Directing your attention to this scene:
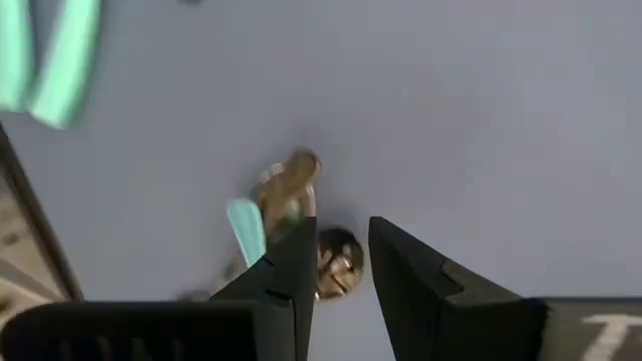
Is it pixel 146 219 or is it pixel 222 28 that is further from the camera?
pixel 146 219

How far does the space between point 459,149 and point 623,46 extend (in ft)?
0.271

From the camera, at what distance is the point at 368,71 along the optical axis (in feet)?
0.539

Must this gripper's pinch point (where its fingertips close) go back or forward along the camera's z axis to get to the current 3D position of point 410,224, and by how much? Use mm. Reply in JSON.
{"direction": "forward", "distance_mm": 66}

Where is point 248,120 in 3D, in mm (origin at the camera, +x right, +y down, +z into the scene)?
(-39, -33, 177)

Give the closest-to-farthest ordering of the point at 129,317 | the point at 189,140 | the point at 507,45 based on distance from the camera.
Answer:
the point at 129,317, the point at 507,45, the point at 189,140

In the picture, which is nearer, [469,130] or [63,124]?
[469,130]

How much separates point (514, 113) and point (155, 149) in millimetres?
192

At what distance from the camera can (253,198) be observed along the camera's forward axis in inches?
7.26

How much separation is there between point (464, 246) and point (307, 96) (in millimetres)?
115

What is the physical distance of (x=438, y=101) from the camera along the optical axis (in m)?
0.162

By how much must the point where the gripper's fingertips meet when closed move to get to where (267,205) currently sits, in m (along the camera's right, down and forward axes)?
(-0.038, -0.007, 0.058)

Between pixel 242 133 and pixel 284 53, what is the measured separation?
0.157 ft

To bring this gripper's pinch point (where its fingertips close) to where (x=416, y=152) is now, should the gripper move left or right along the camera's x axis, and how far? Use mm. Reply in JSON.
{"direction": "right", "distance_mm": 39}

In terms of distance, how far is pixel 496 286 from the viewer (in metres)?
0.065

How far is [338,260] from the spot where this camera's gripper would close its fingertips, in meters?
0.059

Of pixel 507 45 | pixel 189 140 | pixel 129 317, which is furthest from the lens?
pixel 189 140

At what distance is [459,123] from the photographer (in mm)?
163

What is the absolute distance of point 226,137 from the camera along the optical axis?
181mm

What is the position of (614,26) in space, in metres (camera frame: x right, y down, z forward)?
(0.132, -0.070, 0.146)

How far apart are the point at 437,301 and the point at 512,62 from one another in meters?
0.141

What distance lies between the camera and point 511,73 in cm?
15.6

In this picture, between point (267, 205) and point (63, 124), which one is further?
point (63, 124)

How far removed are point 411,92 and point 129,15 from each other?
157mm

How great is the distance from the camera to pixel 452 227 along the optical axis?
17.2 cm

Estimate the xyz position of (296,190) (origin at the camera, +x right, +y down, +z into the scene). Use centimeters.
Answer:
(-1.2, 0.4, 16.3)

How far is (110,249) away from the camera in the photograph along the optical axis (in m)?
0.203
